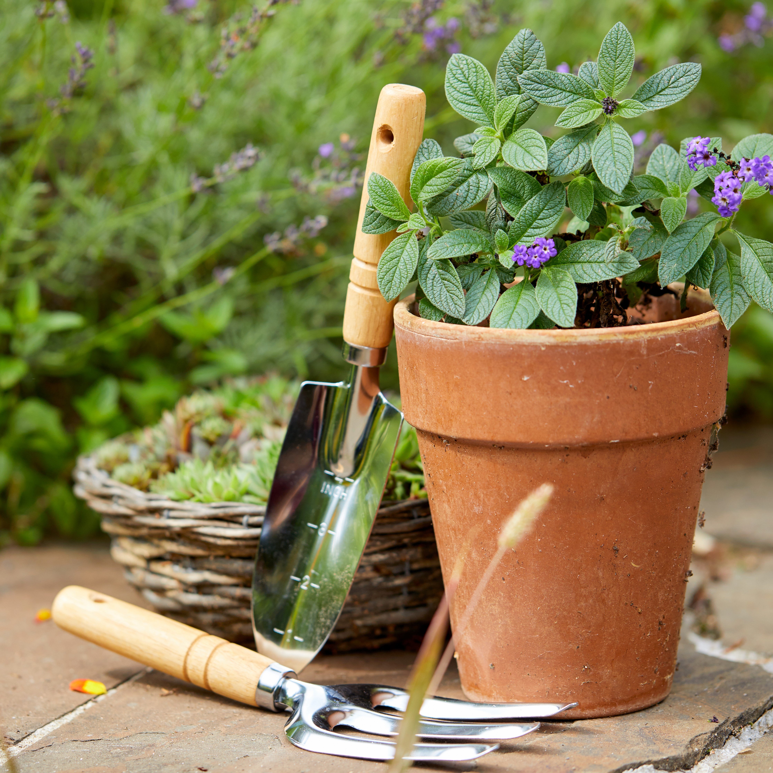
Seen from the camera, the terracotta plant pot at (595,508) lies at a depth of 529 millimetres.
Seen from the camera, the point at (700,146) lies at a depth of 528 millimetres.
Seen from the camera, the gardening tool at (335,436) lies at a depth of 624 millimetres.
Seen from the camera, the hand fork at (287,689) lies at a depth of 558 millimetres.
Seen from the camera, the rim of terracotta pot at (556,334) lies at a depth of 513 millimetres.
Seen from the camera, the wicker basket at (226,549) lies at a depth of 622 millimetres.
